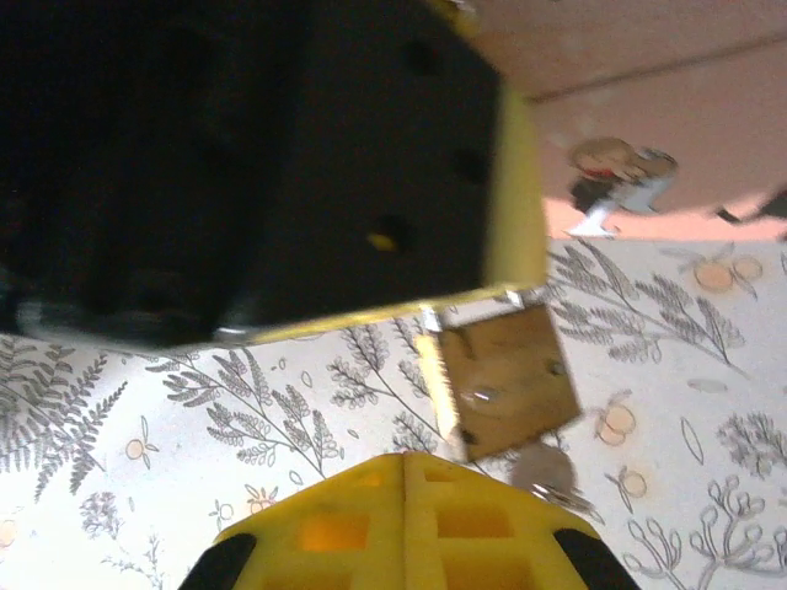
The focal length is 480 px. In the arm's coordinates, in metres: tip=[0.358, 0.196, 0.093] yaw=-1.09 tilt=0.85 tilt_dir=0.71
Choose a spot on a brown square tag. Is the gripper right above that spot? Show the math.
Brown square tag: at (510, 381)
Spot straight below the gripper: (458, 481)
Gap right in the picture ≈ 0.022 m
Gap up in the picture ≈ 0.017 m
Picture right, in the arm's axes = (cos(yaw), sin(yaw)) = (cos(-1.09), sin(-1.09)) = (0.462, -0.887)
Picture up, in the arm's axes = (-sin(yaw), cos(yaw)) = (0.887, 0.462)
Move = gap right * picture right + gap up * picture up = 0.022 * (0.462, -0.887) + 0.017 * (0.887, 0.462) = (0.025, -0.012) m
Target = tip + move = (0.358, 0.196) + (0.025, -0.012) = (0.383, 0.184) m
Length of the move = sqrt(0.025^2 + (-0.012)^2) = 0.028 m
Lined up (within 0.02 m)? 0.028 >= 0.02, so no
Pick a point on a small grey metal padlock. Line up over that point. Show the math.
Small grey metal padlock: at (542, 468)
Spot straight below the gripper: (458, 481)
Gap right in the picture ≈ 0.026 m
Gap up in the picture ≈ 0.001 m
Picture right, in the arm's axes = (cos(yaw), sin(yaw)) = (cos(-1.09), sin(-1.09)) = (0.462, -0.887)
Picture up, in the arm's axes = (-sin(yaw), cos(yaw)) = (0.887, 0.462)
Move = gap right * picture right + gap up * picture up = 0.026 * (0.462, -0.887) + 0.001 * (0.887, 0.462) = (0.013, -0.023) m
Target = tip + move = (0.358, 0.196) + (0.013, -0.023) = (0.371, 0.173) m
Length of the move = sqrt(0.013^2 + (-0.023)^2) = 0.026 m
Lined up before the move (within 0.02 m)? 0.026 >= 0.02, so no
